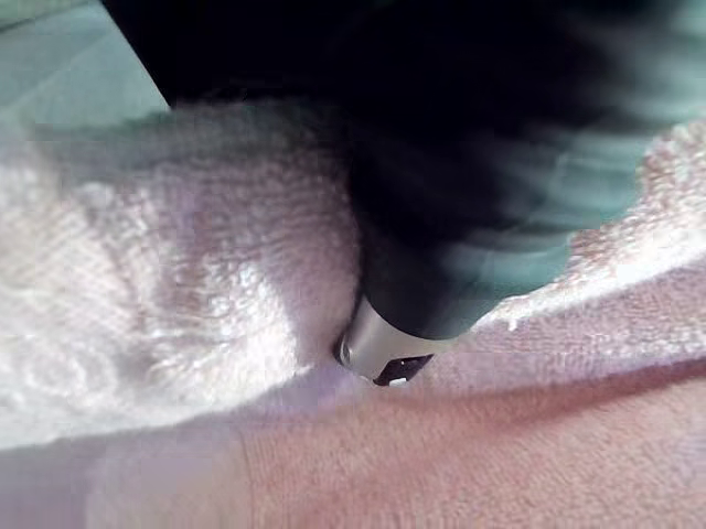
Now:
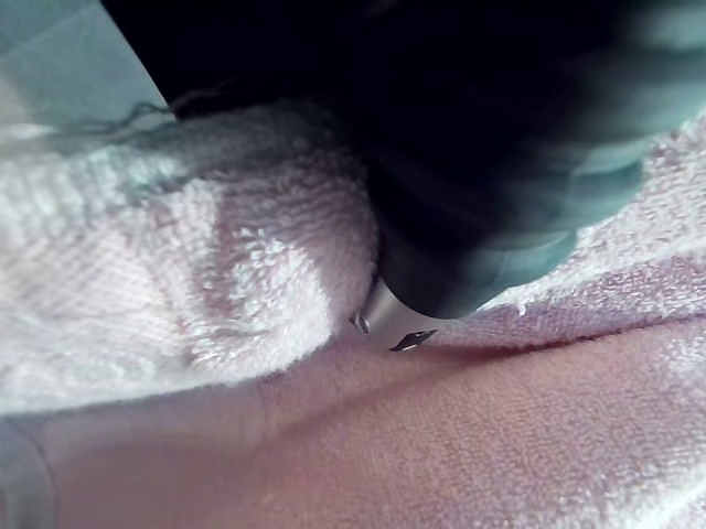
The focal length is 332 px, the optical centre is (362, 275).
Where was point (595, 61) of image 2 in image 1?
on the gripper
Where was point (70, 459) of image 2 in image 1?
out of view
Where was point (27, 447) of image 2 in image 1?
out of view
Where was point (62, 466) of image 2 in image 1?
out of view
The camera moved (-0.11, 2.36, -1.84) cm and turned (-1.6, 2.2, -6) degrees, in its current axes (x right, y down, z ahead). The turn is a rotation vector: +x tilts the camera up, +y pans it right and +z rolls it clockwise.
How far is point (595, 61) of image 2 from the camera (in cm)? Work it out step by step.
In image 1: it moves with the camera, so can't triangulate
Depth by eye ≈ 4.2 cm
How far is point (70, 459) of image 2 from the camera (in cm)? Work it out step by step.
In image 1: out of view, so can't triangulate
Depth by eye ≈ 15.1 cm
